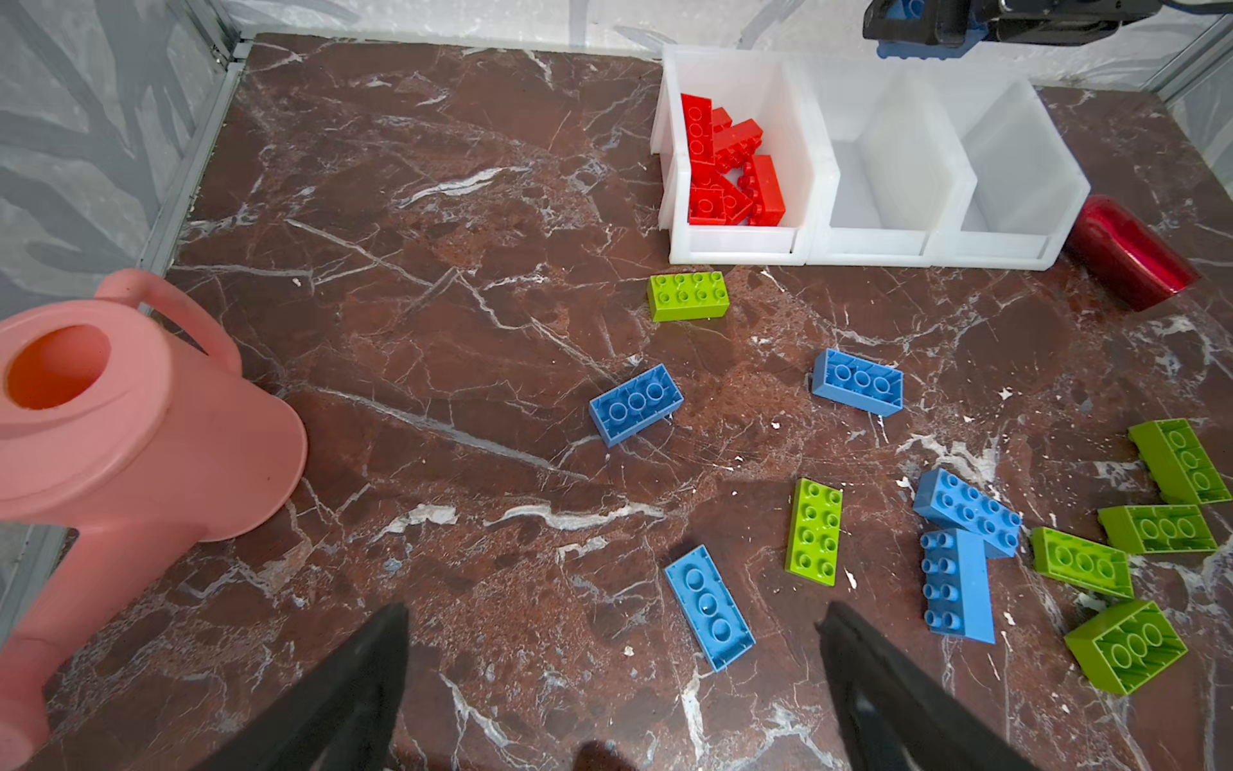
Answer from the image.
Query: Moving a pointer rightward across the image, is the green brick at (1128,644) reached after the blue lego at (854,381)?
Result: yes
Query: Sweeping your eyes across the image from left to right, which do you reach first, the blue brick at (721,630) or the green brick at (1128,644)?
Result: the blue brick
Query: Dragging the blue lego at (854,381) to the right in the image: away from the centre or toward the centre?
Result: away from the centre
